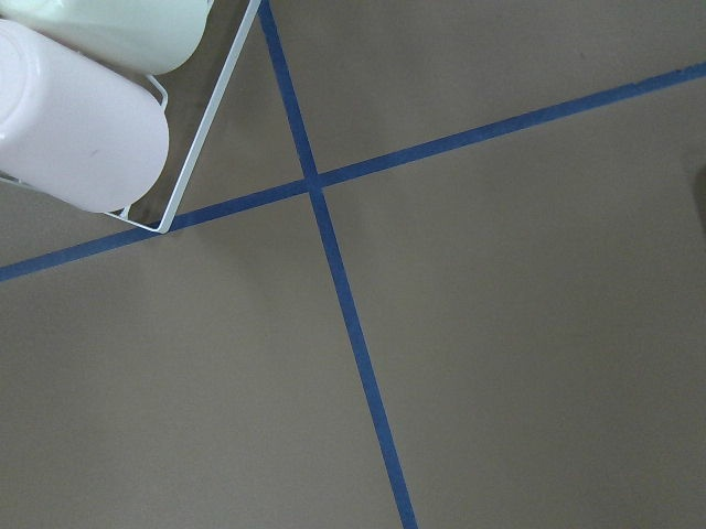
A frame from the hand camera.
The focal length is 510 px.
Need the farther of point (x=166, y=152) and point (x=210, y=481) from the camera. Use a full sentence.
Out of point (x=166, y=152) and point (x=210, y=481), the one further from the camera is point (x=210, y=481).
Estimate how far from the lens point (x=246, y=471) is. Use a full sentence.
By my estimate, point (x=246, y=471) is 14.2 inches from the camera.
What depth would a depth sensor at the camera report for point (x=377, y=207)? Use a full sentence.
From where the picture was taken, point (x=377, y=207) is about 14.2 inches away.
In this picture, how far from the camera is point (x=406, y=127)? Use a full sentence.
Seen from the camera, point (x=406, y=127) lies at a depth of 14.2 inches.
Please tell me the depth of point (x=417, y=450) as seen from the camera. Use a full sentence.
The depth of point (x=417, y=450) is 14.0 inches.
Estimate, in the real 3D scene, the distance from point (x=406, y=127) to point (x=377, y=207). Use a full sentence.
Between point (x=406, y=127) and point (x=377, y=207), the distance is 2.4 inches.
